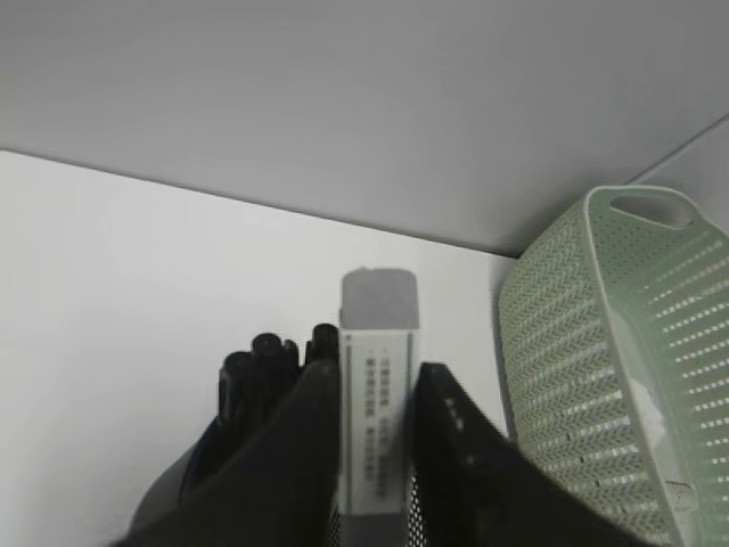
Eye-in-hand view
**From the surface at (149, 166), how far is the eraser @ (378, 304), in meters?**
0.21m

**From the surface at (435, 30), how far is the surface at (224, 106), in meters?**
0.10m

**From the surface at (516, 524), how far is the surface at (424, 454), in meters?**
0.04m

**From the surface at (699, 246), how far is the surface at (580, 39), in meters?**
0.20m

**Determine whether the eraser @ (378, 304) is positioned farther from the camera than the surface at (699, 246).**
no

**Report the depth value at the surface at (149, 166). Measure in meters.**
0.28m

